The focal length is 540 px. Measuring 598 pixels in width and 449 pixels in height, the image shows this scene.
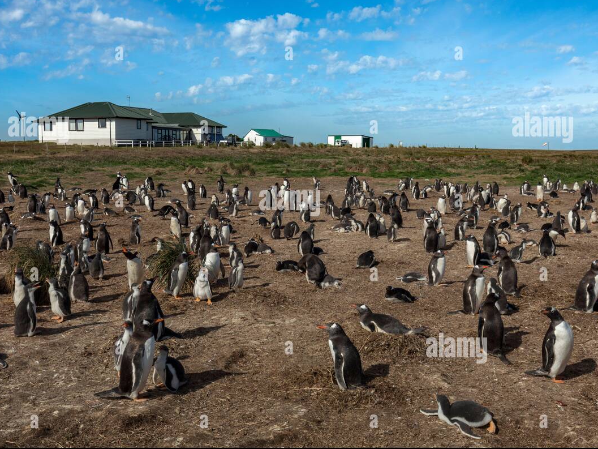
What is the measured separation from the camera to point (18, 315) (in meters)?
9.32

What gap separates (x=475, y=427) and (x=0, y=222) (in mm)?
17539

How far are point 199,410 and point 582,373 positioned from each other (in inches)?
214

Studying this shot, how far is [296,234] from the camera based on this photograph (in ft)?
61.0

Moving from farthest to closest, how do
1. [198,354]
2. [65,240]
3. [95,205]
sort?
[95,205] > [65,240] > [198,354]

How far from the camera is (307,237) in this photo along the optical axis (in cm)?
1547

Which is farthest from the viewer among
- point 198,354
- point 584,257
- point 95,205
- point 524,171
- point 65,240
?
point 524,171

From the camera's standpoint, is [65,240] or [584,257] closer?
[584,257]

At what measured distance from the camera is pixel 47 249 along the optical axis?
44.0ft

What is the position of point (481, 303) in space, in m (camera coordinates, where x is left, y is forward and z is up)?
(-3.52, 10.45, -1.53)

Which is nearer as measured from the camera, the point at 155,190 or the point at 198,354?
the point at 198,354

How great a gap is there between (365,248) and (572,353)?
8644 millimetres

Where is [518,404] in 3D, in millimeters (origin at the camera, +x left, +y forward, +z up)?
(-2779, 6857, -2279)

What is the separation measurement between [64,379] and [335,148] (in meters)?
68.6

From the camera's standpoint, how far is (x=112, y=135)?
6829cm

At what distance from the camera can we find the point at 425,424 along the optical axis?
635 centimetres

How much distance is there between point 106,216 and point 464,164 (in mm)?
36301

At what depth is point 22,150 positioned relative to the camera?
5716 cm

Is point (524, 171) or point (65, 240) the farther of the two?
point (524, 171)

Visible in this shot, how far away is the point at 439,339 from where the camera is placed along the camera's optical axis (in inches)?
354

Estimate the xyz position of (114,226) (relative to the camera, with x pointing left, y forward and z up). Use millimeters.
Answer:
(6789, 19696, -84)

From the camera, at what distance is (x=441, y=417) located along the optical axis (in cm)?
633

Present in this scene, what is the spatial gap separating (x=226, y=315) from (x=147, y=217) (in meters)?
12.3
